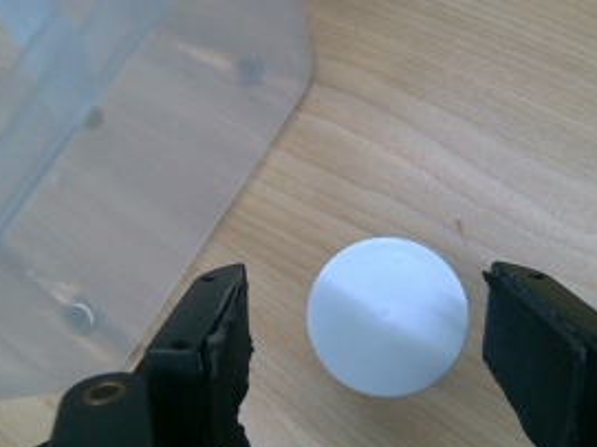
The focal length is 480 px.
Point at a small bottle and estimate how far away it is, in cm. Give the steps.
Position in the image: (388, 318)
Edges: (307, 318), (468, 318)
Apparent span = 468 - 307 = 161 px
Real span: about 4.0 cm
Distance = focal length * real span / apparent span = 480 * 4.0 / 161 = 11.9 cm
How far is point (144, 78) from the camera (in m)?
0.111
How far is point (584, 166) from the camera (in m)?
0.173
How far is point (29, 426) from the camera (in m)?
0.180
